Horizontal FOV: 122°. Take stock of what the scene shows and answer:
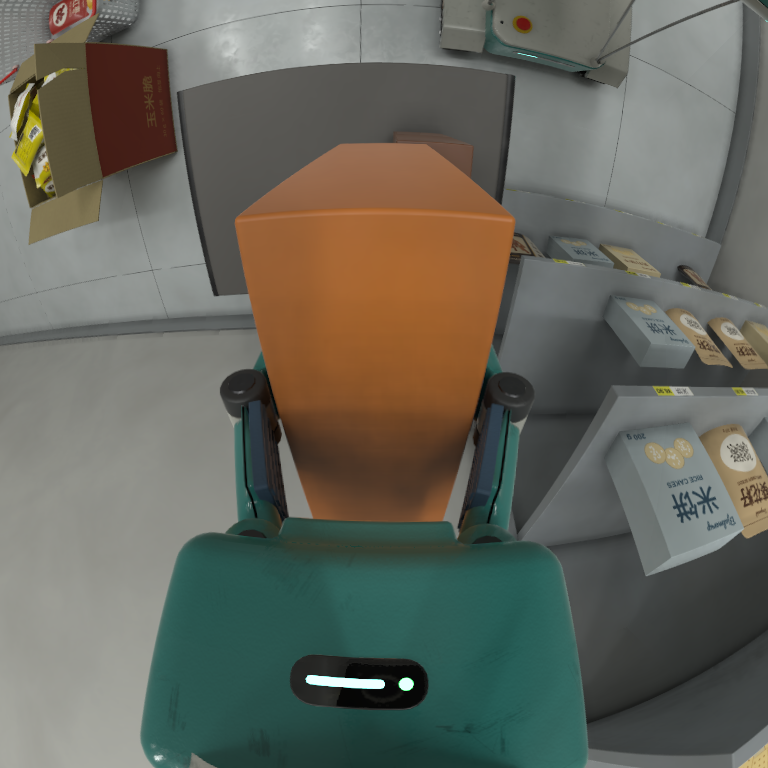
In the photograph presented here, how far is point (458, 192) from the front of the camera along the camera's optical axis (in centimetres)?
7.3

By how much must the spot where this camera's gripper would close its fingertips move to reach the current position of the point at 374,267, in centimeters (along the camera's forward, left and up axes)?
(-6.9, 0.0, 0.9)

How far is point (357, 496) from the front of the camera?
0.125 m

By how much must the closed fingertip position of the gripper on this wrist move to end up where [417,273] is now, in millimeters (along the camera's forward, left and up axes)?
(-68, -8, 8)

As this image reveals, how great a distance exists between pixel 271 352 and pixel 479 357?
4.9 centimetres

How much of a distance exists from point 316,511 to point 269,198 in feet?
0.366

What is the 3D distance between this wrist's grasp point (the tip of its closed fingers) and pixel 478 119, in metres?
0.356

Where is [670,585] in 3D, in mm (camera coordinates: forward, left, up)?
(503, -604, -425)

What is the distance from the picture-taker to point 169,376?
101.2 centimetres

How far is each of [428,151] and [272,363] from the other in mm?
133

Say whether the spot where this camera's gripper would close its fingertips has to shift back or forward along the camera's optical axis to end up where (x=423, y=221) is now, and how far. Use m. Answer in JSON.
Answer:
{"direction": "back", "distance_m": 0.075}

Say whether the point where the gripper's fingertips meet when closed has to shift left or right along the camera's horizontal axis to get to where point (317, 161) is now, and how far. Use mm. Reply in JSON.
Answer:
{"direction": "left", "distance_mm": 23}

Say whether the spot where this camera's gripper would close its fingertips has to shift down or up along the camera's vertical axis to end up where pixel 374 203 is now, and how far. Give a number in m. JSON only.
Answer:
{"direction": "up", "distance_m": 0.020}

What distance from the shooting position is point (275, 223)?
6.1 centimetres

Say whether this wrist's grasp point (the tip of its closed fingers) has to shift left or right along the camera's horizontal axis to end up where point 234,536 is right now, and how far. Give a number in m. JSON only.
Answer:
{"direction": "left", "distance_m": 0.025}

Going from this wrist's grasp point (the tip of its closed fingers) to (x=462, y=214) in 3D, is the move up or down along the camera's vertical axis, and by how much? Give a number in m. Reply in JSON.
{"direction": "up", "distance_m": 0.017}

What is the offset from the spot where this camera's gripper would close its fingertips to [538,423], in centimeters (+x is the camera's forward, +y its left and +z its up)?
(71.9, -39.5, -11.4)

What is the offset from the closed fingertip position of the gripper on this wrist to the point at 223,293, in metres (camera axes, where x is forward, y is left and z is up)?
(0.341, 0.232, 0.118)

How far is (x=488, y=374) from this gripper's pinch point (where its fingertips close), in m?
0.045

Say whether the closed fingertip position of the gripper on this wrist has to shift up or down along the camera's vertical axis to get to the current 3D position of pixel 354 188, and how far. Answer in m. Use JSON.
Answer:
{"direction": "up", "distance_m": 0.031}
